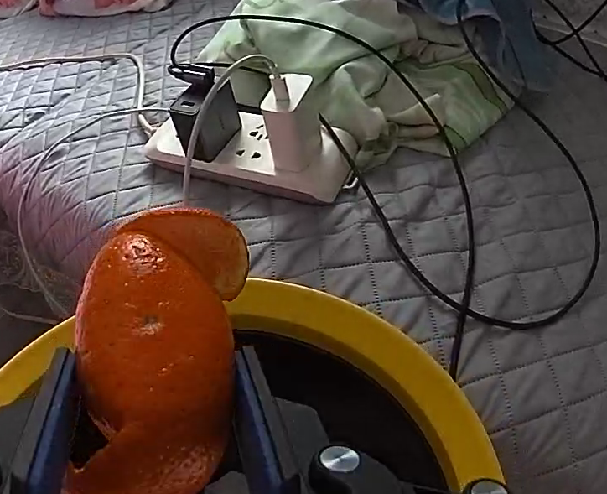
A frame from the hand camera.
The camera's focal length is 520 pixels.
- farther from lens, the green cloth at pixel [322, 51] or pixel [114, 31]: pixel [114, 31]
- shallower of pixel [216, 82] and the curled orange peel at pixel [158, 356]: curled orange peel at pixel [158, 356]
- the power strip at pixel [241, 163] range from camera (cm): 44
